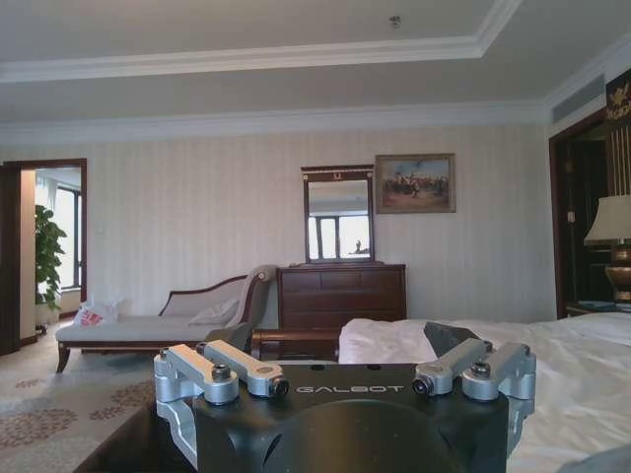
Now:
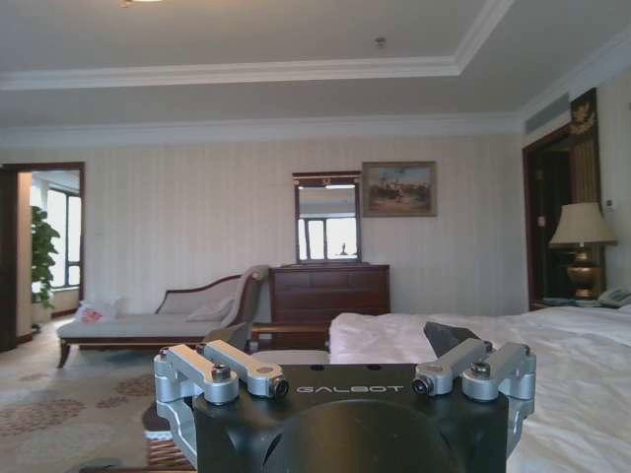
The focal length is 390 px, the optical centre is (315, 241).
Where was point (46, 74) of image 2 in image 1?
[42, 65]
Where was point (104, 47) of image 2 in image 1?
[98, 34]
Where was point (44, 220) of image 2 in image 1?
[50, 219]
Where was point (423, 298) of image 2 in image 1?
[442, 299]
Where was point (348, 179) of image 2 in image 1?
[360, 174]
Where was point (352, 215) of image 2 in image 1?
[365, 212]
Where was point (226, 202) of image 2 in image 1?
[232, 199]
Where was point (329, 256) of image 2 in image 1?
[342, 255]
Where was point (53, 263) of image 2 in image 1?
[59, 263]
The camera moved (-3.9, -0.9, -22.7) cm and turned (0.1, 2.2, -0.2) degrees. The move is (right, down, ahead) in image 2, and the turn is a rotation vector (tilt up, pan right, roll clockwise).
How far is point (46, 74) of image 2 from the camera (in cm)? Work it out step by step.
In image 1: (42, 65)
Lens distortion: small
Without the rotation = (42, 65) rotated by (-0.1, -2.2, 0.2) degrees = (20, 60)
Parallax in x = 20 - 46 = -26 px
Pixels from centre = 20 - 315 = -295 px
Depth = (focal length * move right - pixels from centre * move ahead) / parallax = (390 * (-3.9) - (-295) * (-22.7)) / (-26) = (-1521 - 6696.5) / (-26) = -8217.5 / (-26) = 316.1 cm
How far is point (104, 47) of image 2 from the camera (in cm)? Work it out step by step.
In image 1: (98, 34)
Lens distortion: small
Without the rotation = (98, 34) rotated by (-0.1, -2.2, 0.2) degrees = (79, 29)
Parallax in x = 79 - 104 = -25 px
Pixels from centre = 79 - 315 = -236 px
Depth = (focal length * move right - pixels from centre * move ahead) / parallax = (390 * (-3.9) - (-236) * (-22.7)) / (-25) = (-1521 - 5357.2) / (-25) = -6878.2 / (-25) = 275.1 cm
